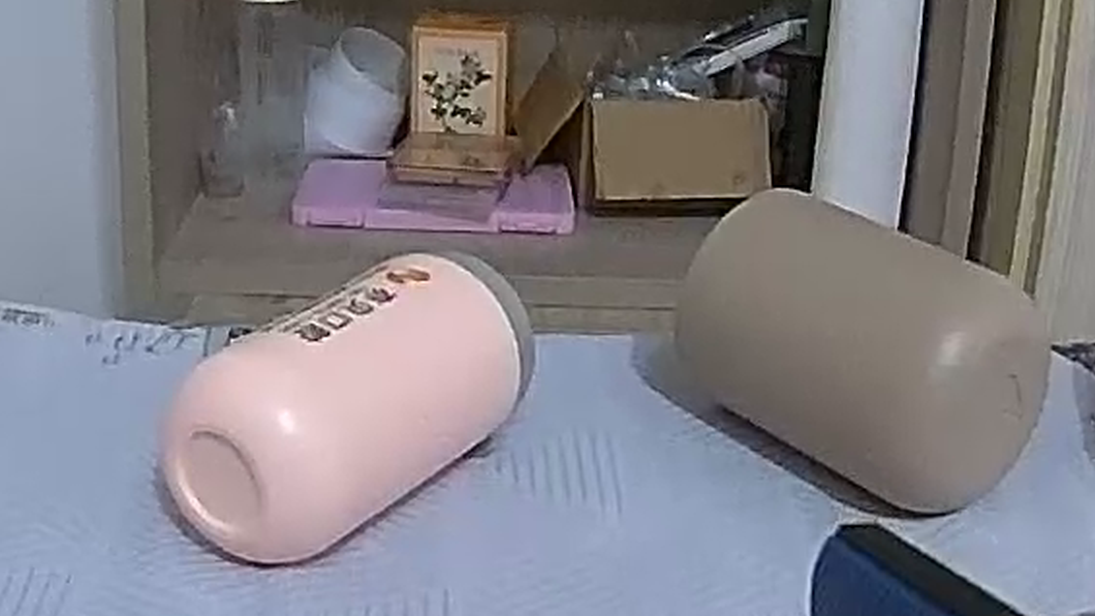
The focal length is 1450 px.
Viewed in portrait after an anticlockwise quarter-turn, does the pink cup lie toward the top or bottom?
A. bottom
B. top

A

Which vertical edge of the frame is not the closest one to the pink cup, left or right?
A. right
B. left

A

